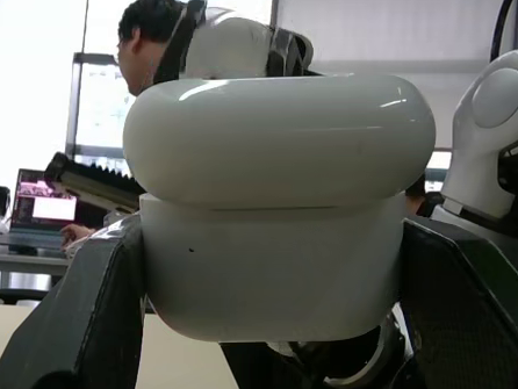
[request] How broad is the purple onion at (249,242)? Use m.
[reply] The camera can't see the purple onion from here.
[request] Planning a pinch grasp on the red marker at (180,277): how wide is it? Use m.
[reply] I can't find the red marker in this picture.
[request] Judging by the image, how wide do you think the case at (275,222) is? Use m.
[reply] Close to 0.052m.
